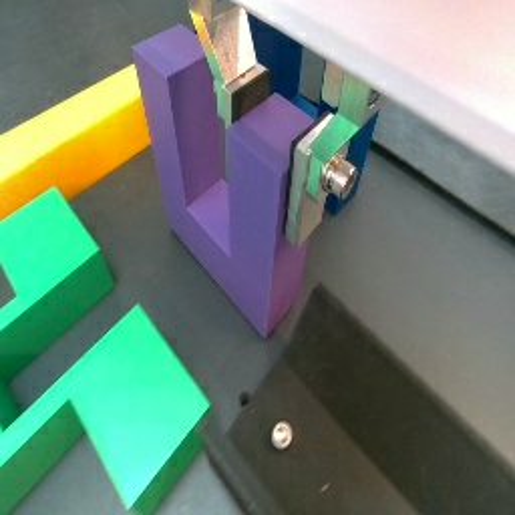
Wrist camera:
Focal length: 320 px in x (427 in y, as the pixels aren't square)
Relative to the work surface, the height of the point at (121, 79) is 4 cm.
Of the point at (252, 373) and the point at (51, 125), the point at (252, 373) is lower.
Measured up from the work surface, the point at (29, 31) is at 5 cm.
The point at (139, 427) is 3 cm above the work surface.
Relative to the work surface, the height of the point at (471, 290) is 0 cm.
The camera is 18 cm above the work surface.
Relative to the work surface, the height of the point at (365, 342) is 4 cm.
